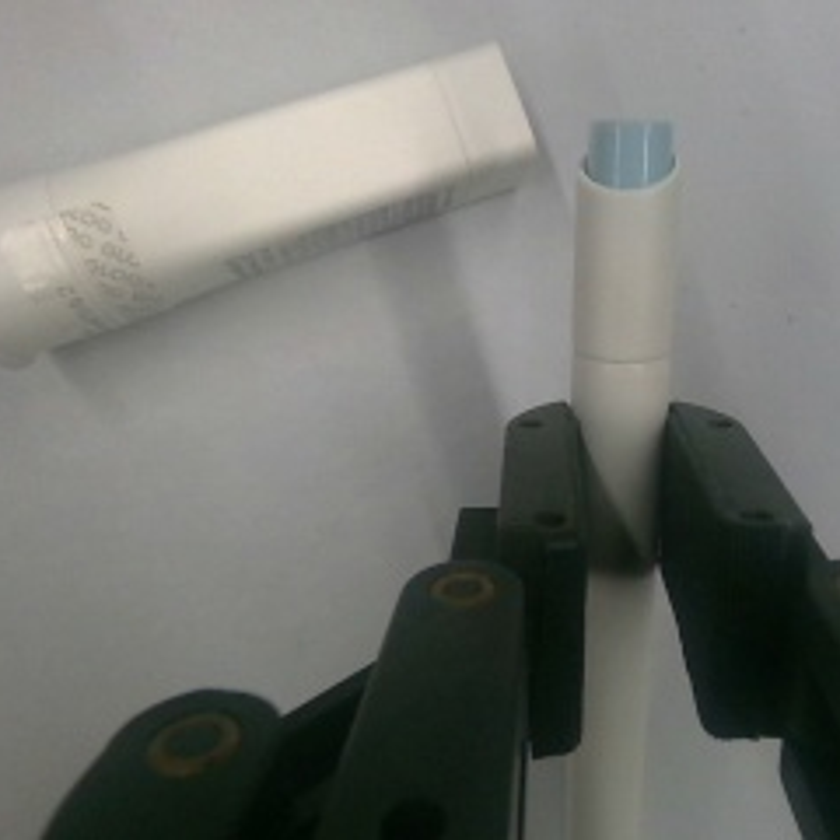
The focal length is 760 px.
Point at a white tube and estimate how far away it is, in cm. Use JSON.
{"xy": [64, 253], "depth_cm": 10.6}
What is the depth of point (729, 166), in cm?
14.9
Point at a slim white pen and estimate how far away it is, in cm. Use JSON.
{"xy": [631, 173], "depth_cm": 8.2}
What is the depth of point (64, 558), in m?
0.128
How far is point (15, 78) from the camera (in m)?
0.126
